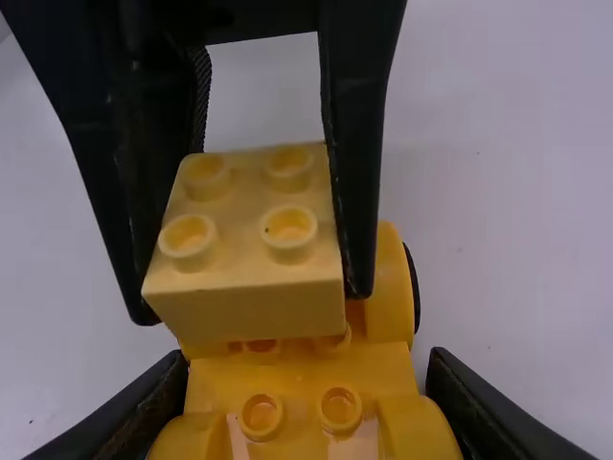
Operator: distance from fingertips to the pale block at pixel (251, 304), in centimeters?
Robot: About 4.0cm
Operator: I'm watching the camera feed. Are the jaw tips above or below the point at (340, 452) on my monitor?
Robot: Above
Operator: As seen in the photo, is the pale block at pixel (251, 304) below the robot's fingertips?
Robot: No
